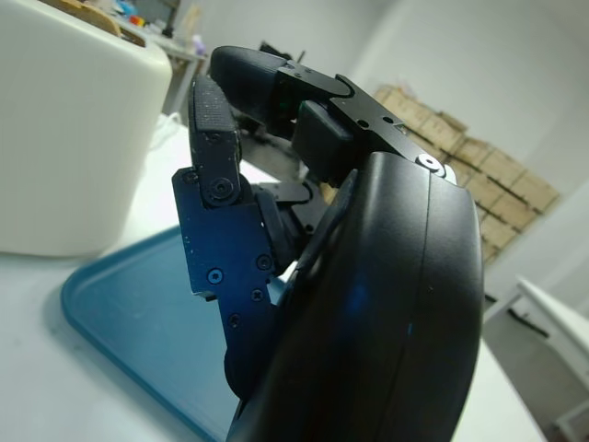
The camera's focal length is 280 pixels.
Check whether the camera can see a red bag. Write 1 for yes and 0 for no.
0

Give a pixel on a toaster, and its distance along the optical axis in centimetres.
x=64, y=138, 17.0 cm

